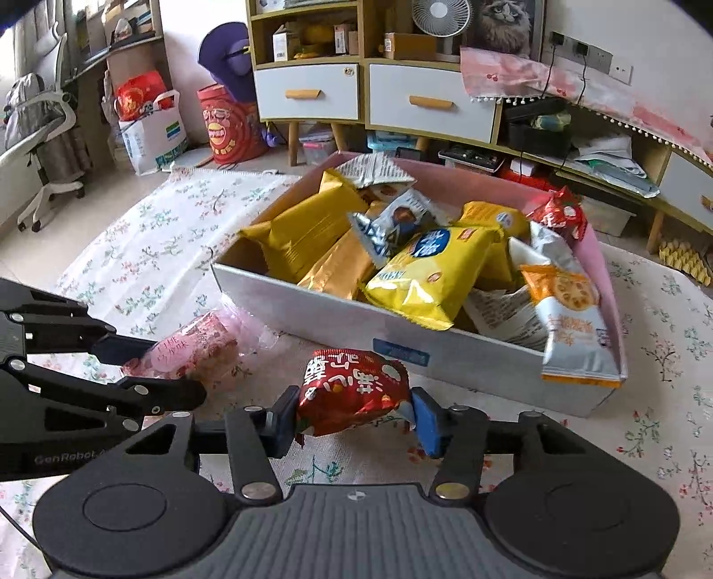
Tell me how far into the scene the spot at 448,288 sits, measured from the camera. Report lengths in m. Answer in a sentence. The spot at 448,288 lies at roughly 0.151 m from the camera.
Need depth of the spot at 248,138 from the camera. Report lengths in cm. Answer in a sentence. In camera coordinates, the spot at 248,138 has a depth of 111.5 cm.
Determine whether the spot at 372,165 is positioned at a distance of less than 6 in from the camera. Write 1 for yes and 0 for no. 0
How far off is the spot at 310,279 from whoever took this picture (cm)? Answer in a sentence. Measured from the camera, the spot at 310,279 is 20.0 cm away.
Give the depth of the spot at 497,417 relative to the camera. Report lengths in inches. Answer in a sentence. The spot at 497,417 is at a depth of 6.5 in.
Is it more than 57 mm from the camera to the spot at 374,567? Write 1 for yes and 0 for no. 0
